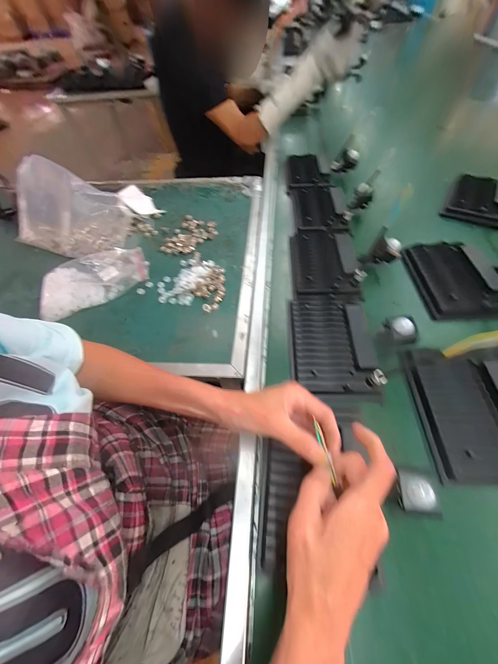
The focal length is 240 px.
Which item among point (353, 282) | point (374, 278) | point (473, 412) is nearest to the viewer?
point (473, 412)

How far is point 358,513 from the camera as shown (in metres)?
0.174

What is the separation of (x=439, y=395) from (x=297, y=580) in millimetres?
282

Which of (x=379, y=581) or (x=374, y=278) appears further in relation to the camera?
(x=374, y=278)

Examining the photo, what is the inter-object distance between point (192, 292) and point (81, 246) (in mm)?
297

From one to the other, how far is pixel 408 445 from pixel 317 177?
64.2cm

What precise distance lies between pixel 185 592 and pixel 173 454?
161 millimetres

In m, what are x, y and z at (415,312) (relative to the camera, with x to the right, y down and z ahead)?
(0.295, -0.036, 0.419)

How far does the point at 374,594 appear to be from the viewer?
0.821ft

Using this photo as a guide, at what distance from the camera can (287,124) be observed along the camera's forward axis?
918mm

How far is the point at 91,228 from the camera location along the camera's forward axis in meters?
0.560

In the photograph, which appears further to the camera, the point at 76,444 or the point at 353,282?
the point at 353,282

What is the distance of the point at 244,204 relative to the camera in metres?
0.637

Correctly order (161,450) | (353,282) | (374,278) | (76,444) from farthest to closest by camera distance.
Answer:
(374,278) > (353,282) > (161,450) > (76,444)

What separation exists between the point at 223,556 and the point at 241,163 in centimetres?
131.3

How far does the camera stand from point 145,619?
0.281 meters

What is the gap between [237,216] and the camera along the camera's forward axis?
601mm

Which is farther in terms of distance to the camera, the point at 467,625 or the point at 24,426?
the point at 467,625

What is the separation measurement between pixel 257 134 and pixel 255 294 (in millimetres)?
721

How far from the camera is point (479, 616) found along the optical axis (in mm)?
233

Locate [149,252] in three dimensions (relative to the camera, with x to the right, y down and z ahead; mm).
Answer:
(-218, -176, 545)

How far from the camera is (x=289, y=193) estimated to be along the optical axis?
644 millimetres

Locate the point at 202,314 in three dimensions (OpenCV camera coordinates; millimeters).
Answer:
(-81, -32, 433)
